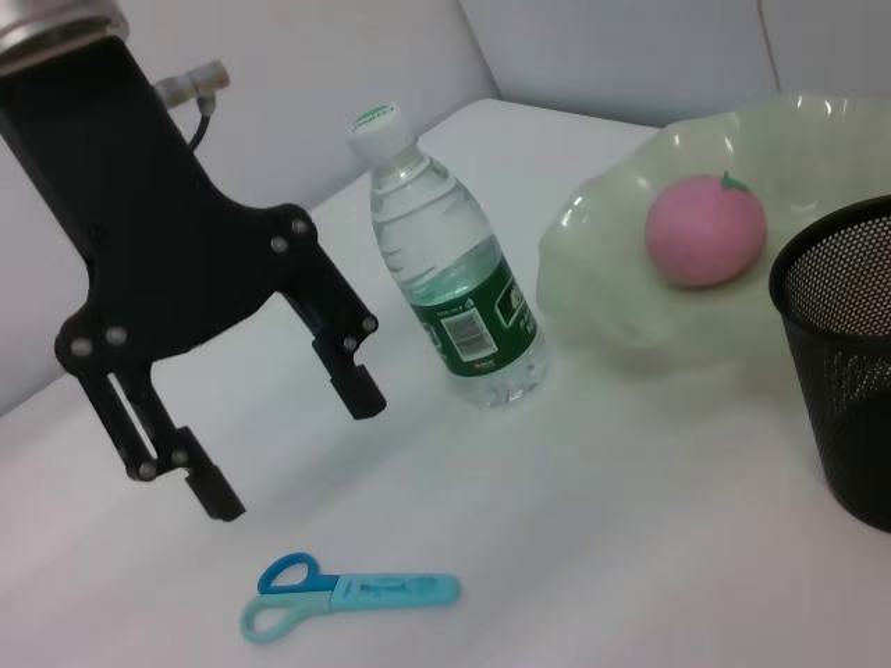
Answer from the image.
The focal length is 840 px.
(1) How far back from the lens is the bottle (m)? Leave out the unit.
Solution: 0.430
(2) How long is the bottle at its longest point (m)? Leave out the unit.
Solution: 0.179
(3) How wide does the hand have to open to take the bottle (m)? Leave out the unit.
Solution: 0.058
